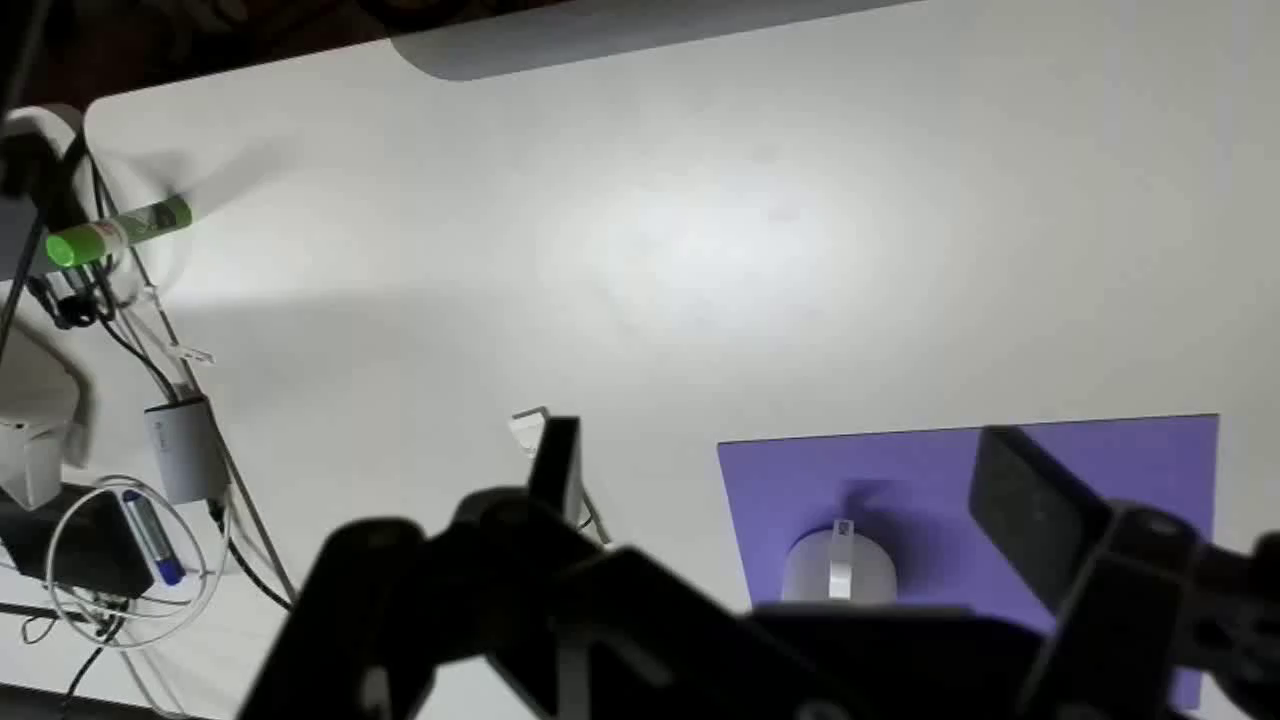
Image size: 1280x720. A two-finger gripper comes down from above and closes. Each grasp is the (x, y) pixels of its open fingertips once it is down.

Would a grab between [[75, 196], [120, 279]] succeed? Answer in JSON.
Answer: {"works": true}

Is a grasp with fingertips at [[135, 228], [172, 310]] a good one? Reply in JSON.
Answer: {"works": false, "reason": "misses"}

